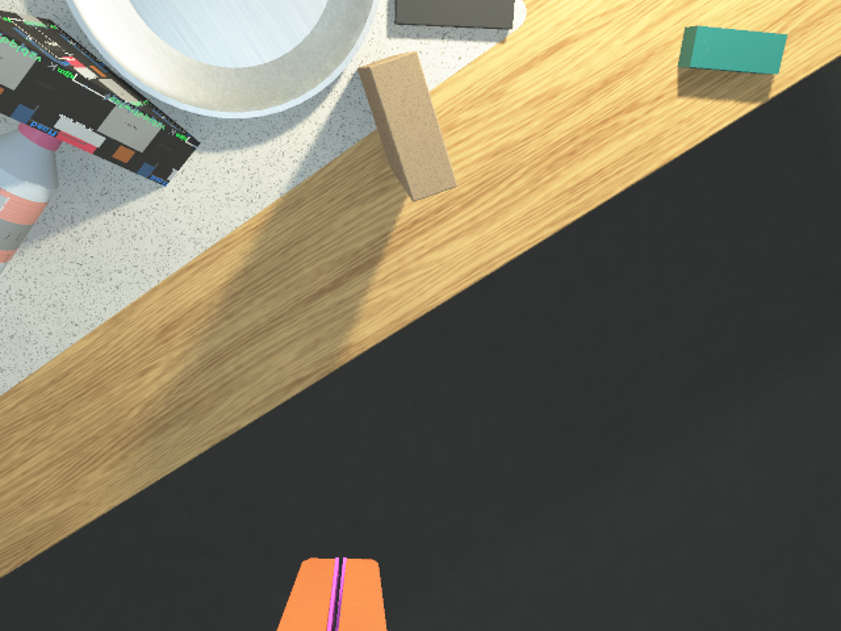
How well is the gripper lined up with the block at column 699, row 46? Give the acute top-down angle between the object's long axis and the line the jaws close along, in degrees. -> 2
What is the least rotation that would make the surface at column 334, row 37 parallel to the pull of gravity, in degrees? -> 64
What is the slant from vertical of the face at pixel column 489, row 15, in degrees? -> 90
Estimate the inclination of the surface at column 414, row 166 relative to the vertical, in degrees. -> 90
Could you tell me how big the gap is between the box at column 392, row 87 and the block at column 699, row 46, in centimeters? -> 23
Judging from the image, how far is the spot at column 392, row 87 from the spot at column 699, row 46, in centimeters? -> 31
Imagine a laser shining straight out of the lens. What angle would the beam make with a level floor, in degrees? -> 69
